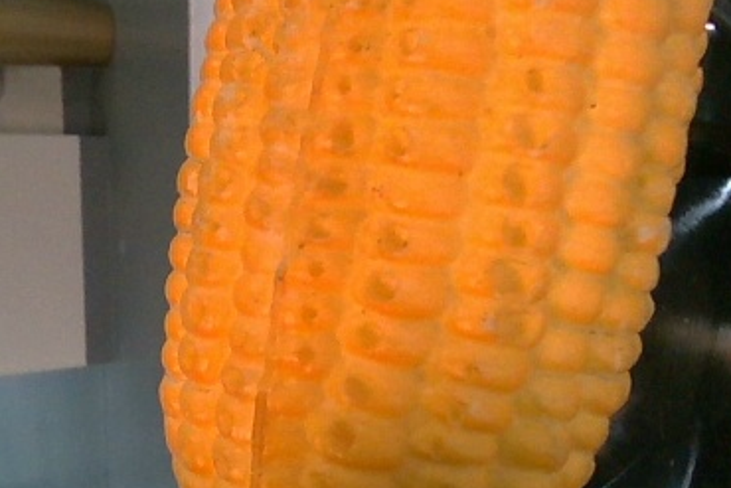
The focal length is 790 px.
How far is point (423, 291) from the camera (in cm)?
6.3
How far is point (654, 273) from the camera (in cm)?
6.7
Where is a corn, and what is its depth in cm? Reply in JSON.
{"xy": [447, 93], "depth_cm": 6.2}
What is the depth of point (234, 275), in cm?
7.1
